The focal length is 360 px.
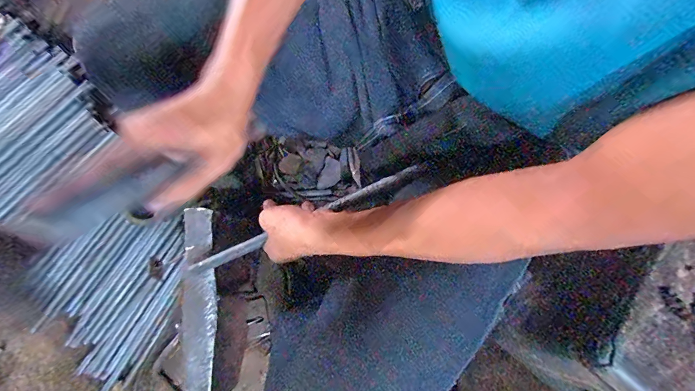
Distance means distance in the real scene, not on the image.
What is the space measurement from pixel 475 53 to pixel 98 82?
86.4 cm

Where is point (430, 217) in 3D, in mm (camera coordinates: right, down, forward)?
(72, 19, 311)

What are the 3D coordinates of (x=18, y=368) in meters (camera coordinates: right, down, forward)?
(-0.698, 0.368, 0.761)

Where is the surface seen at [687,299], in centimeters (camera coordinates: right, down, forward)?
(43.5, 13.4, 45.9)

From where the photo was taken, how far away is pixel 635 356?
44.2 cm

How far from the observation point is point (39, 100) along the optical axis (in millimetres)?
788

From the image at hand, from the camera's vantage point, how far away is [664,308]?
45.5 cm

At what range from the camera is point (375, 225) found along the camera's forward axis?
1.102 ft

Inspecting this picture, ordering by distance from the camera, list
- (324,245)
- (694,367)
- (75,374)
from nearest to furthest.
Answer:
(324,245)
(694,367)
(75,374)

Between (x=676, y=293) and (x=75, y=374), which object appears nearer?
(x=676, y=293)

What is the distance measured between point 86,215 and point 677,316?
105.6 cm

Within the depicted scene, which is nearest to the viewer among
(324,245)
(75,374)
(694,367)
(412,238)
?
(412,238)

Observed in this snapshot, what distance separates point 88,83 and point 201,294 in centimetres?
64.3

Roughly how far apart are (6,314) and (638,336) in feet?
3.752

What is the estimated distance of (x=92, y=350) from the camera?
2.539 feet

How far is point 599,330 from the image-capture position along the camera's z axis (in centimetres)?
47.4

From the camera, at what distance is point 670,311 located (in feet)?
1.496

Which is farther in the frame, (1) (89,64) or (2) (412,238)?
(1) (89,64)

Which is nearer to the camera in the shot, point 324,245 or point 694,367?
point 324,245

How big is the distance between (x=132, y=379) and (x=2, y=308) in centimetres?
32.1

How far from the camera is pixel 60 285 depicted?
30.57 inches

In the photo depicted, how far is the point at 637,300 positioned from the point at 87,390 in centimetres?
100.5

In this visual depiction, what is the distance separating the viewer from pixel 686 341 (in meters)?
0.450
